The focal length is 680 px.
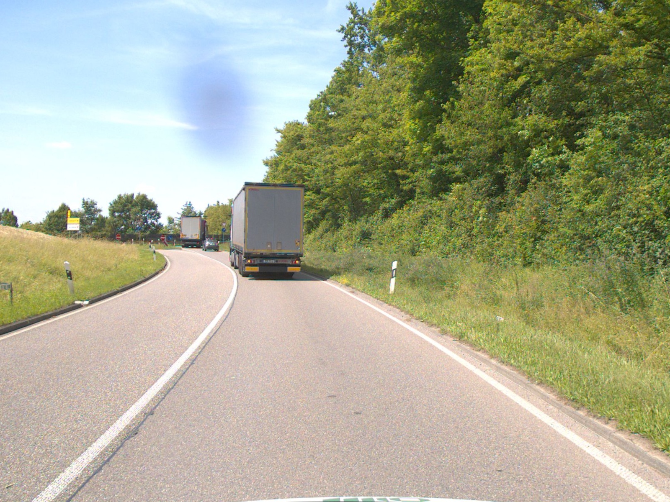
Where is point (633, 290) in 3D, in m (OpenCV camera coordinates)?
(4.71, 0.59, 10.64)

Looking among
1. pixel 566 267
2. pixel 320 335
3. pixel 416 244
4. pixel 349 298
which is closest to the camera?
pixel 320 335

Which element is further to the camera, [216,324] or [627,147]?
[627,147]

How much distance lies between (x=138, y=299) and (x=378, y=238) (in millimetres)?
18344

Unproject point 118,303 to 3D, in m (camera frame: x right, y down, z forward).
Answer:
(-5.75, 1.34, 18.03)

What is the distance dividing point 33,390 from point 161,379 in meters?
1.32

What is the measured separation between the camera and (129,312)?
15.6 meters

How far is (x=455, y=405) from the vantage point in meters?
6.50

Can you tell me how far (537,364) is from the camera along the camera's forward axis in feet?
25.7

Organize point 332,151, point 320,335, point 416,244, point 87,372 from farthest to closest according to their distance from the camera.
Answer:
point 332,151 > point 416,244 > point 320,335 > point 87,372

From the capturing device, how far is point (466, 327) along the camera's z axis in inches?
432

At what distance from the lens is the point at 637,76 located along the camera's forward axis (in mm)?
15060

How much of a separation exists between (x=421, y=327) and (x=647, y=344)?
14.8ft

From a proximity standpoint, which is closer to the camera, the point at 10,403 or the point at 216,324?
the point at 10,403

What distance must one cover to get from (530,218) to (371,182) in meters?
27.7

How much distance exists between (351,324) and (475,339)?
353 centimetres

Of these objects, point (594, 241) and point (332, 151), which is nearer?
point (594, 241)

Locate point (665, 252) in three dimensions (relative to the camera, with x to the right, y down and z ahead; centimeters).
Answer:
(560, 2, 1140)

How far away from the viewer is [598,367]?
7.63m

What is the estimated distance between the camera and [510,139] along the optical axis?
20.8 metres

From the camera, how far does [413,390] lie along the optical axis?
7.26 metres

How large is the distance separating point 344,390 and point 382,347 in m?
3.13

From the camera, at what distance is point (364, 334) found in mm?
11860
